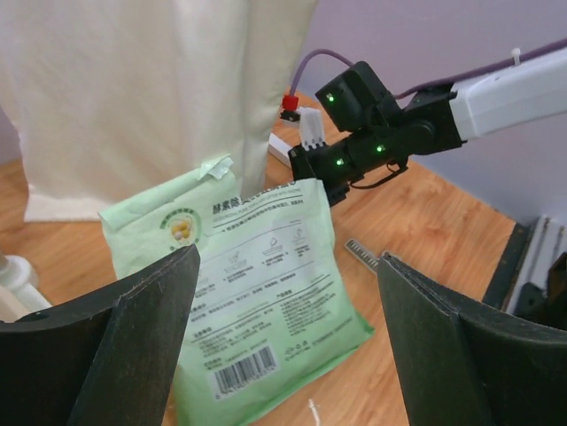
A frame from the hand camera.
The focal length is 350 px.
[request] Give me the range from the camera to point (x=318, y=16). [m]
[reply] ~0.79 metres.
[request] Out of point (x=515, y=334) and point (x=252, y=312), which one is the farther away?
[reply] Point (x=252, y=312).
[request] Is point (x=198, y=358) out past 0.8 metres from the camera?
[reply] Nope.
